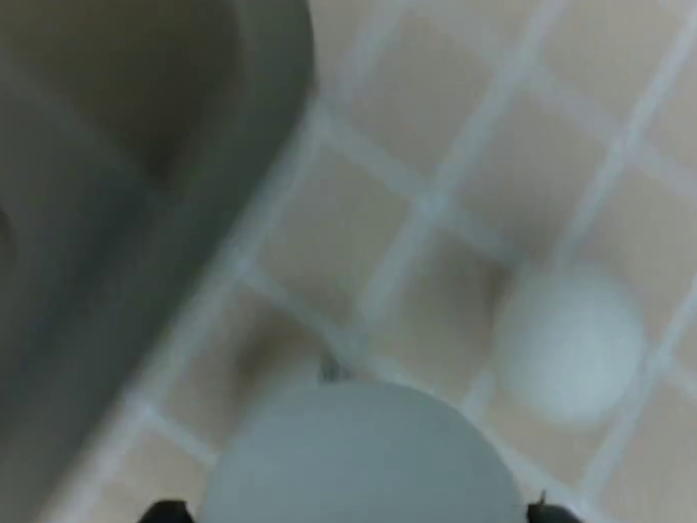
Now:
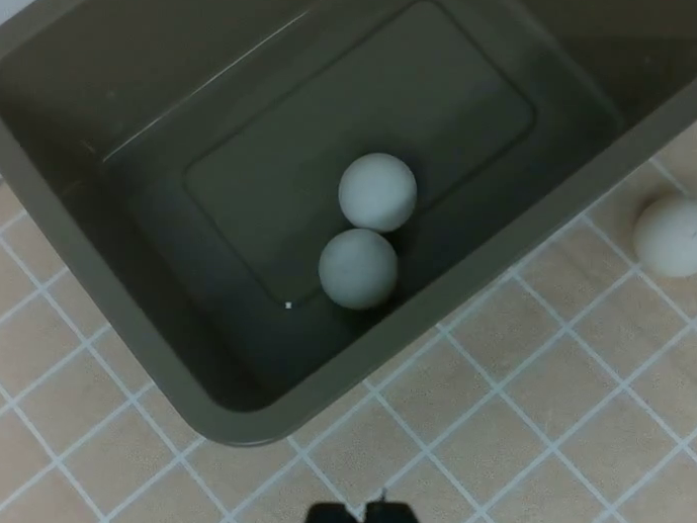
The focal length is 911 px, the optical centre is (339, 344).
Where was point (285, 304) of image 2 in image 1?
out of view
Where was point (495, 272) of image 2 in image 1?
out of view
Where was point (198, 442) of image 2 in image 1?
out of view
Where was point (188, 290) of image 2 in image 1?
out of view
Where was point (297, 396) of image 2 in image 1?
out of view
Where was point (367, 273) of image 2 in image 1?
out of view
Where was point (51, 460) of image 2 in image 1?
out of view
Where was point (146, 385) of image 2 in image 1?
out of view
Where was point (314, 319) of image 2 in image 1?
out of view
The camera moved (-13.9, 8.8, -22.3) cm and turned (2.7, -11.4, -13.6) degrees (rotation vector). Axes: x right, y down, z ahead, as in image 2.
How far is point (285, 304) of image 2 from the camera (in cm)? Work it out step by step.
Match in image 1: out of view, so can't triangulate
Depth ≈ 46.3 cm
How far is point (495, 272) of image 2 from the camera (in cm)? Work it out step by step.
Match in image 1: out of view, so can't triangulate
Depth ≈ 37.9 cm
